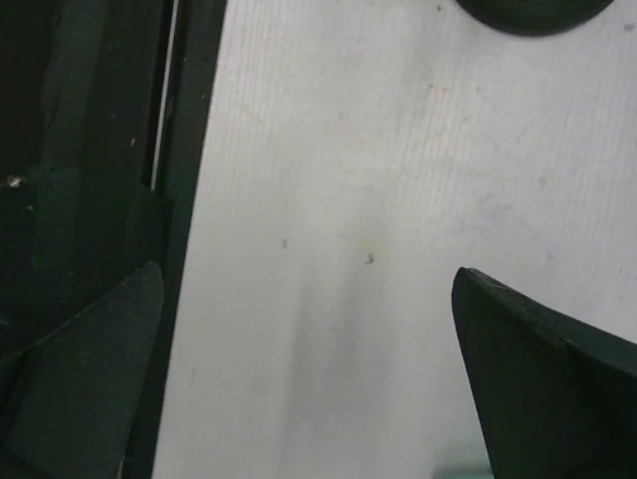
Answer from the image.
sensor-to-point 320,8 distance:
27.3 cm.
point 215,372 distance from viewpoint:
30.3 cm.
point 4,3 distance from lens:
28.1 cm.
dist point 320,8 to point 4,3:
18.4 cm.
point 215,372 to point 296,313 straight line:
6.2 cm.
measured depth of point 19,83:
28.6 cm.
range to point 177,66:
28.5 cm.
point 296,313 depth:
29.5 cm.
